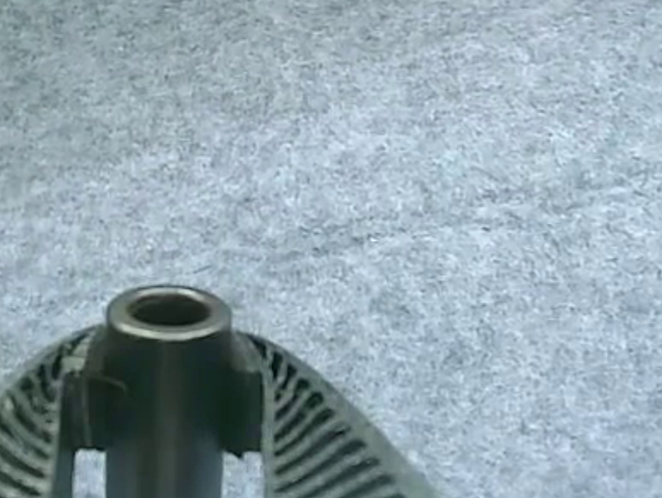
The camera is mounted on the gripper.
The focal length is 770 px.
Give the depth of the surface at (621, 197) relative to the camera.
Approx. 240 millimeters
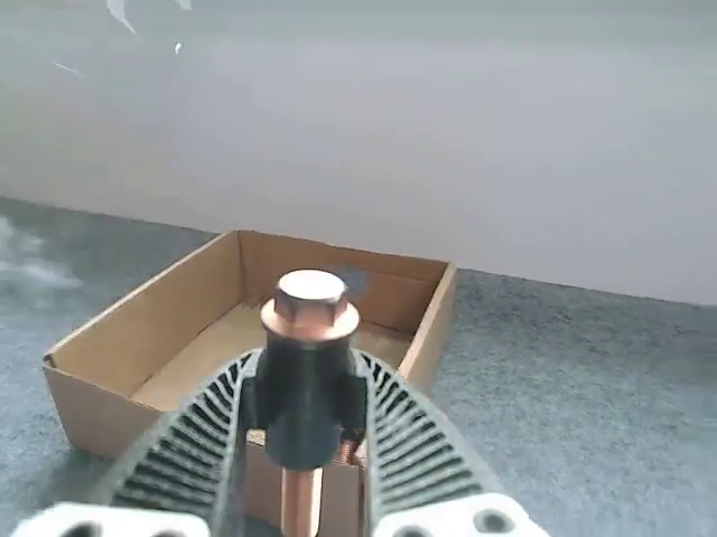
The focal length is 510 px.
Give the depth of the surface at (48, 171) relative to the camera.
Approx. 610 millimeters
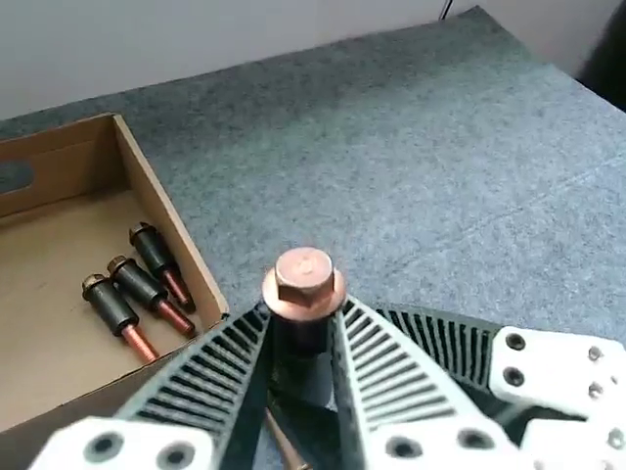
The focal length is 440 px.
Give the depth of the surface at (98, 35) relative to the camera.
Approx. 398 millimeters
